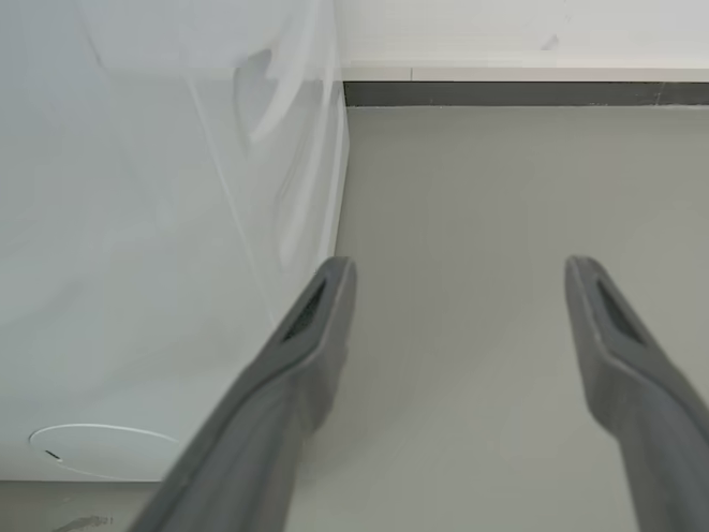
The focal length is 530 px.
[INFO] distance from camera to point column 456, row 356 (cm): 52.5
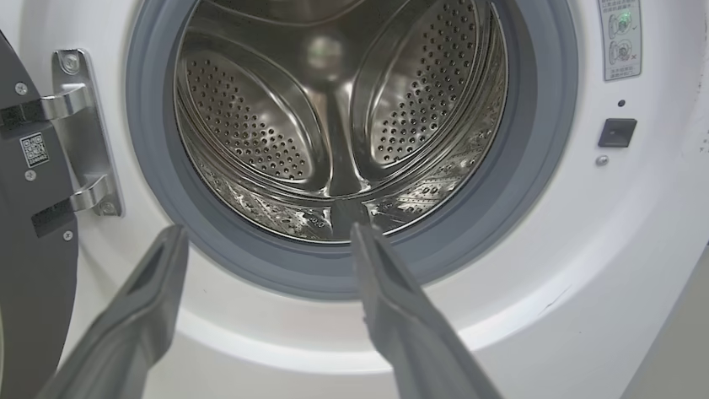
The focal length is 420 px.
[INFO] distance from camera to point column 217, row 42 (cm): 64.3
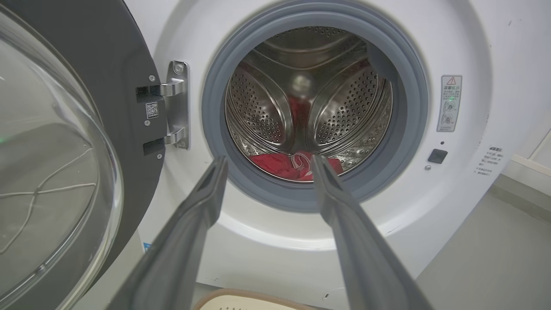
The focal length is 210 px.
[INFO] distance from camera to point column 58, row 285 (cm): 20.1
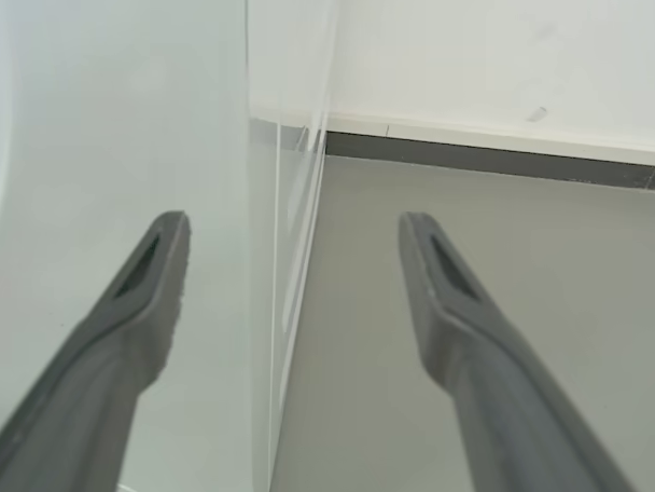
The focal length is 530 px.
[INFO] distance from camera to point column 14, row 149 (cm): 16.3
